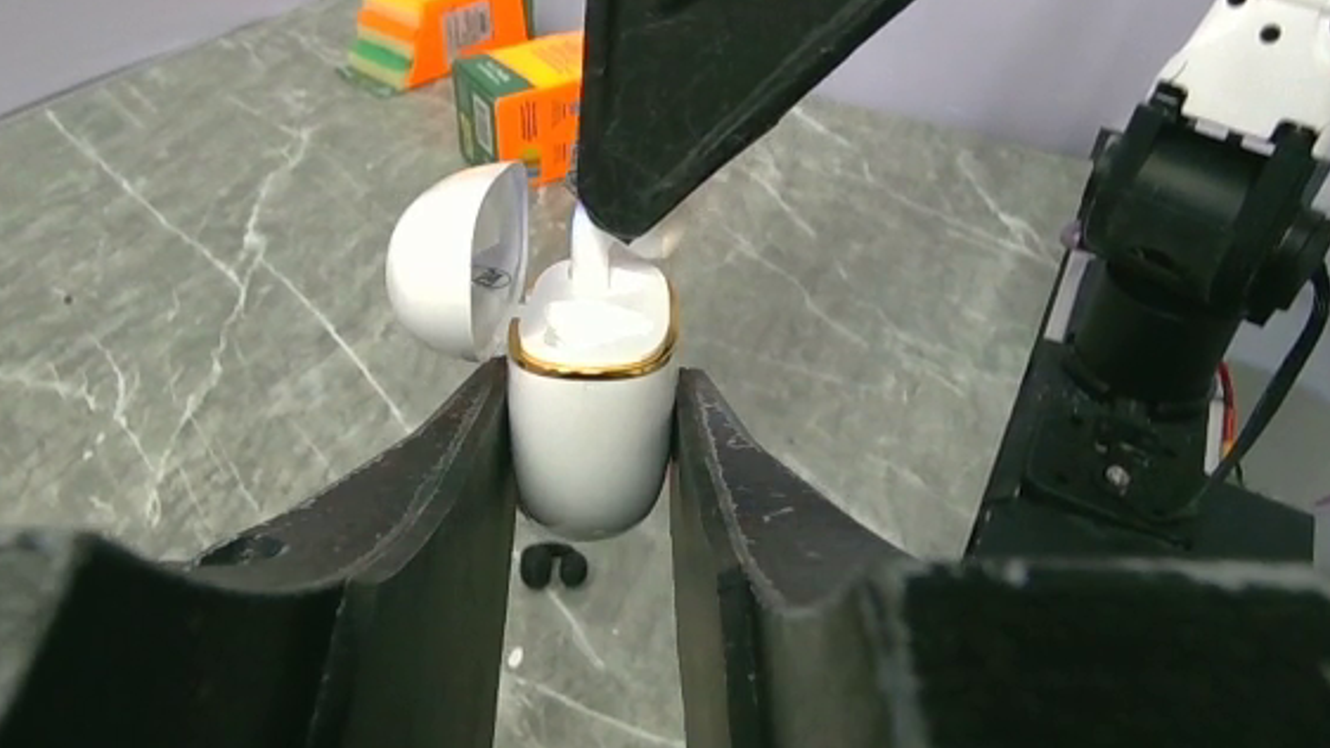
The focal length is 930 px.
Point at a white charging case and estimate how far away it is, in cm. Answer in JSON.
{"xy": [590, 344], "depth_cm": 11.7}
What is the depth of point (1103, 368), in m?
0.433
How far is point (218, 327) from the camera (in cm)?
49.4
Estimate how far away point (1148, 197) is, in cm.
36.6
